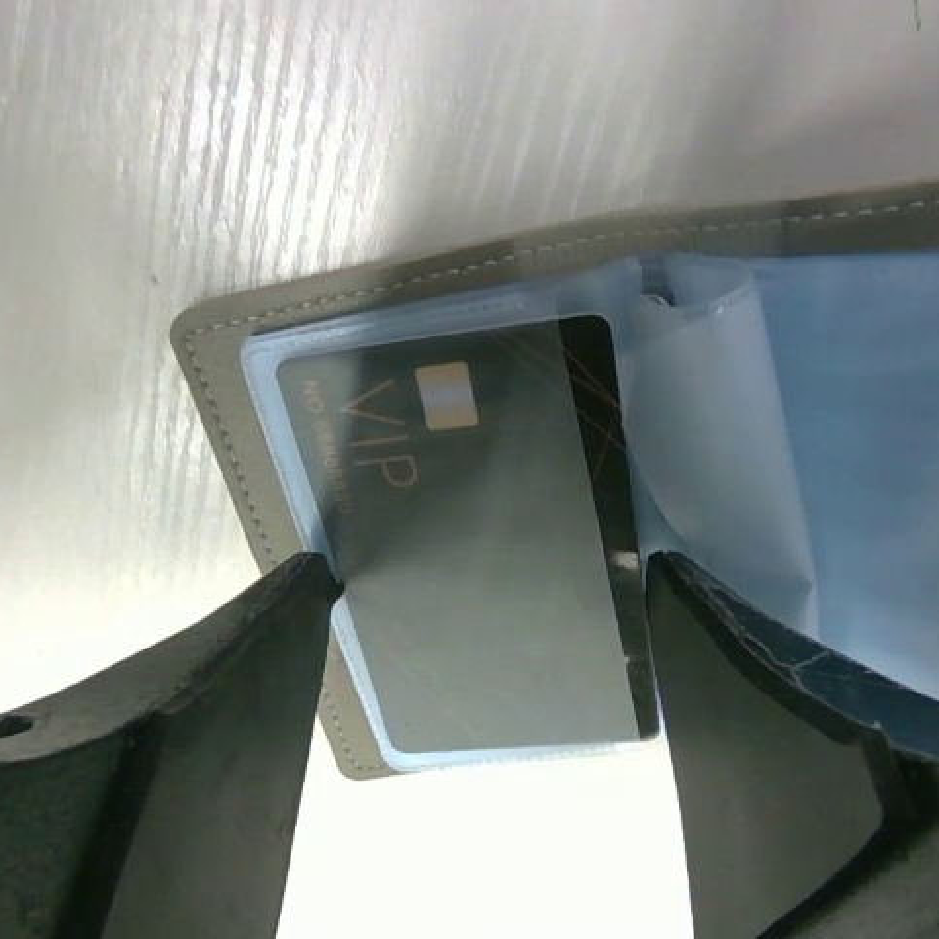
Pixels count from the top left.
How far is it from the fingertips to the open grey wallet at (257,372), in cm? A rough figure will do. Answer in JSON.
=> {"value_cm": 5}
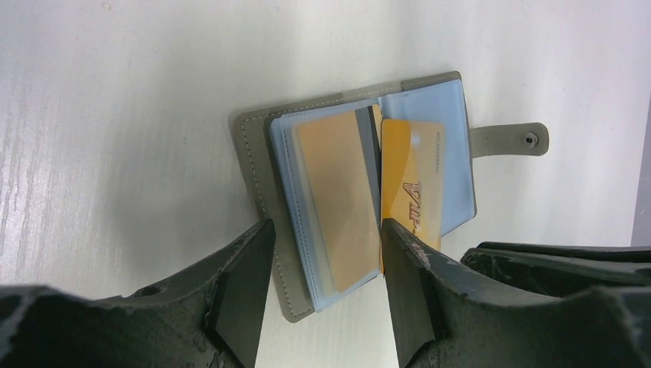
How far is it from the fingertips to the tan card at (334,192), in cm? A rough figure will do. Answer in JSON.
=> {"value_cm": 2}
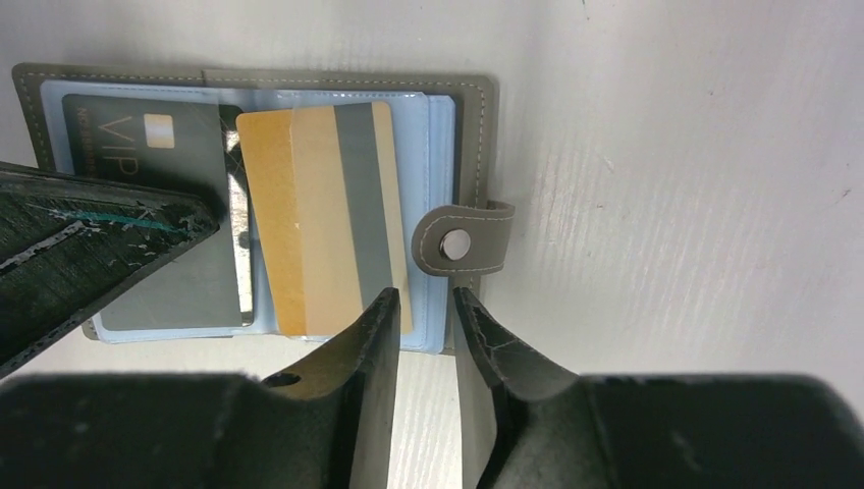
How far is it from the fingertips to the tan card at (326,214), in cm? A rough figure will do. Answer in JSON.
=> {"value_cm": 5}
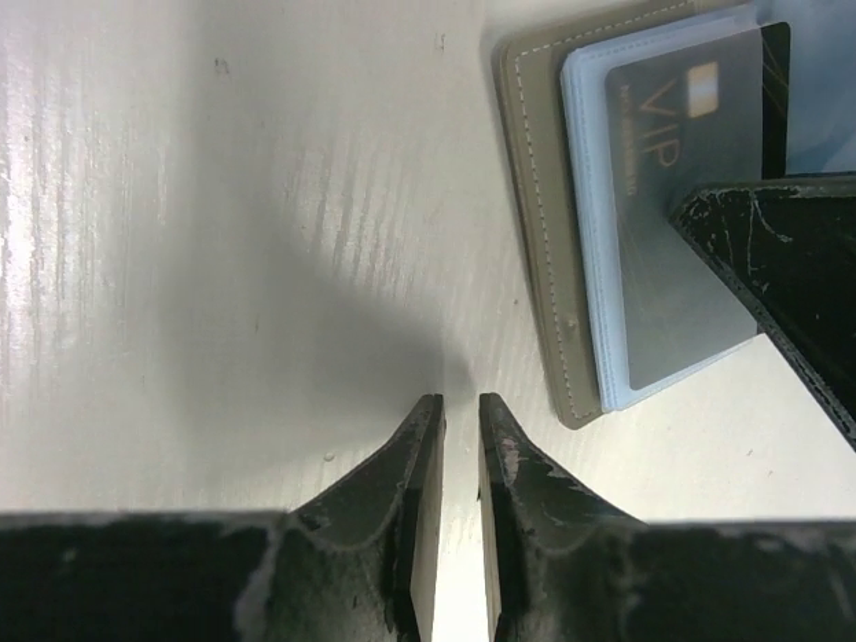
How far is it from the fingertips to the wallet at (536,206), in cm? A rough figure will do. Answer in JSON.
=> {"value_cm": 5}
